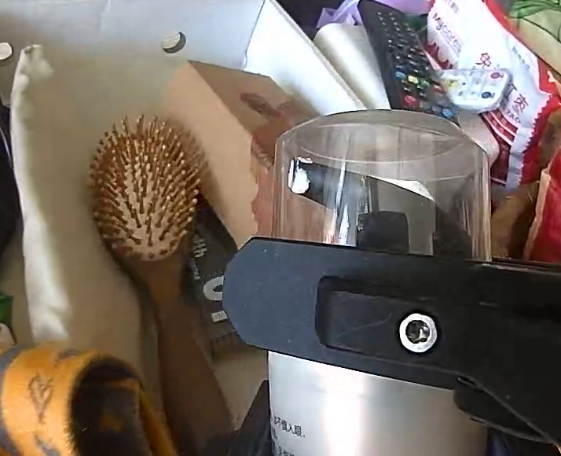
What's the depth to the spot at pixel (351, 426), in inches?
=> 3.1 in.
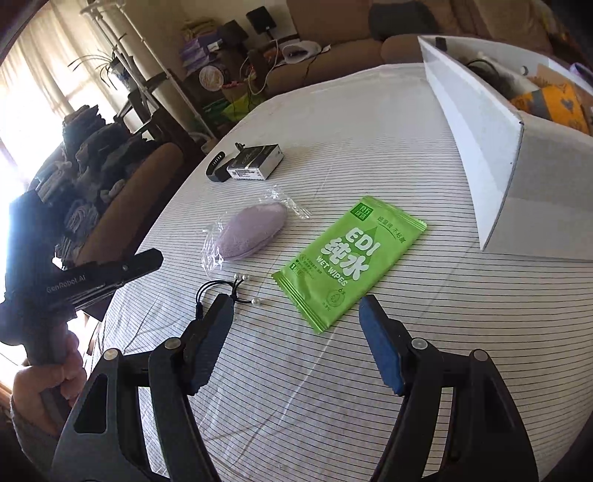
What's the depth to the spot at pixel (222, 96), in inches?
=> 58.7 in.
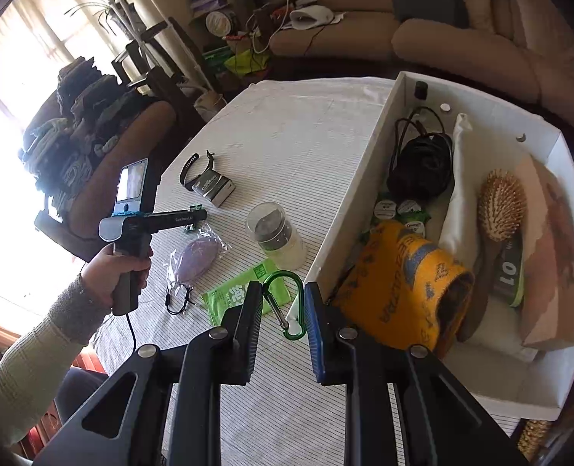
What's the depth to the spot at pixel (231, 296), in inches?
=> 12.4 in.
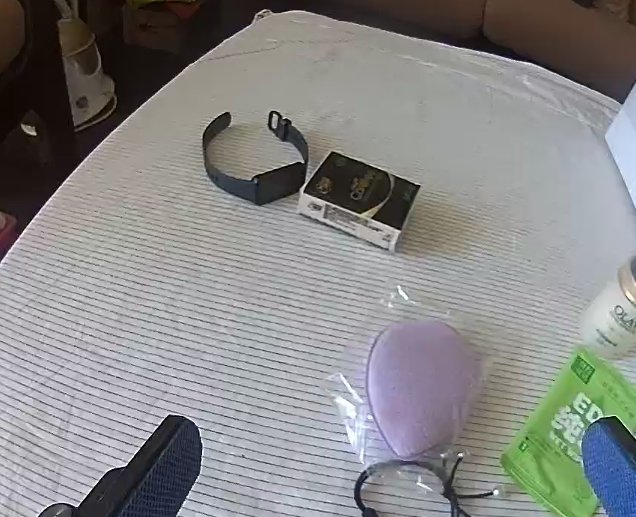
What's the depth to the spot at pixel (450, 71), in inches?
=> 20.9 in.
